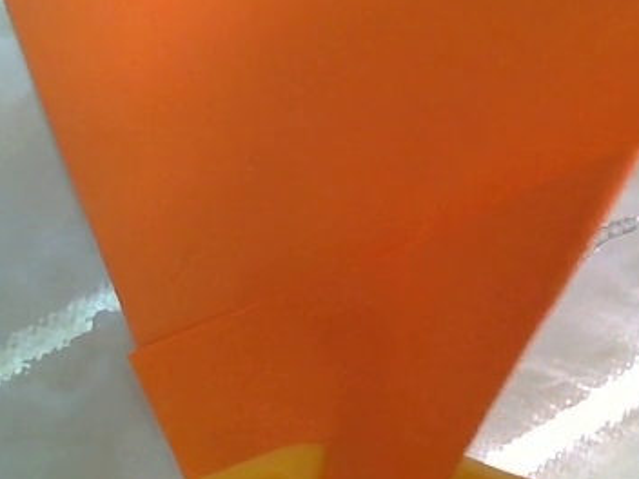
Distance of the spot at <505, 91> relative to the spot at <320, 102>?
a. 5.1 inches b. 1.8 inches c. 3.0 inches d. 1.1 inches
d

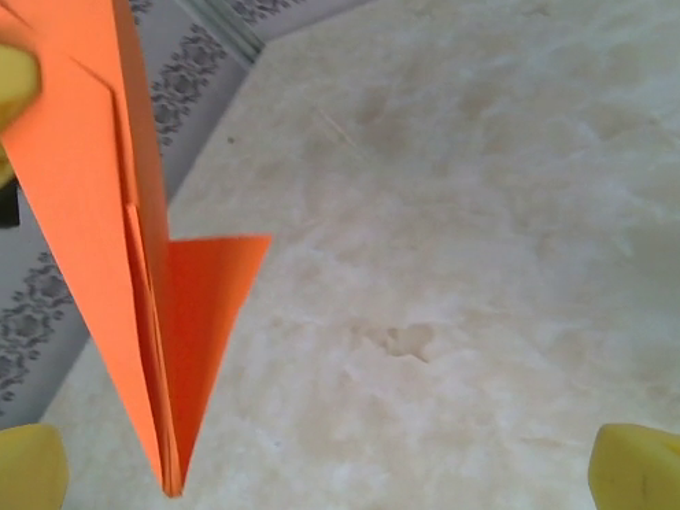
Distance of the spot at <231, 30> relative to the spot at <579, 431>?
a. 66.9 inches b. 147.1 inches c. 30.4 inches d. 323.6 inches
c

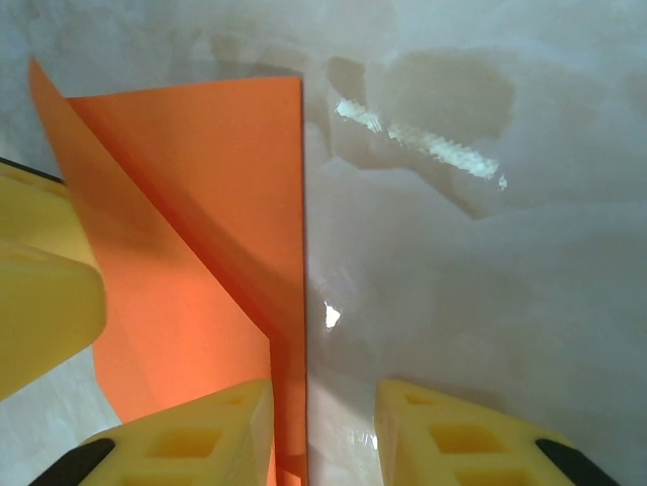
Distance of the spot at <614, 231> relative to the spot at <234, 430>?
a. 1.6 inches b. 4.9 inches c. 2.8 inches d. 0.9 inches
c

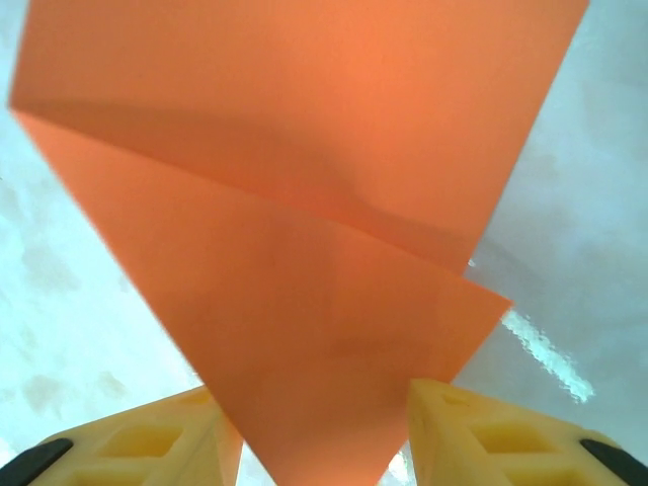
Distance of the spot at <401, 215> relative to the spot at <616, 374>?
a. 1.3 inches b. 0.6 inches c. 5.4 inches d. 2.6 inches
d

